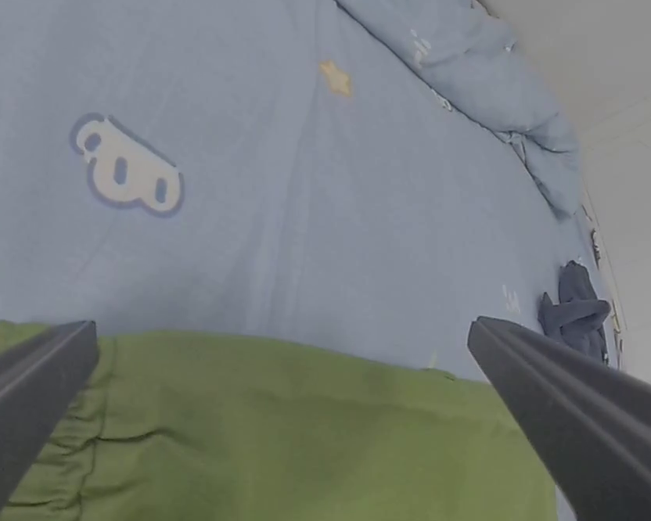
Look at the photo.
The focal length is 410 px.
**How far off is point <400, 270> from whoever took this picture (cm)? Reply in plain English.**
It's 28.6 cm away.

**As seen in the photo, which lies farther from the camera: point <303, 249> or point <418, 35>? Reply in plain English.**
point <418, 35>

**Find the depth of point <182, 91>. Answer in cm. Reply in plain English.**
Depth: 17.9 cm.

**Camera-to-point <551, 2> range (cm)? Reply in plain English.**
Maybe 122.6 cm.

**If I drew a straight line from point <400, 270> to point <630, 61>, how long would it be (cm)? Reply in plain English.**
Straight line: 137.1 cm.

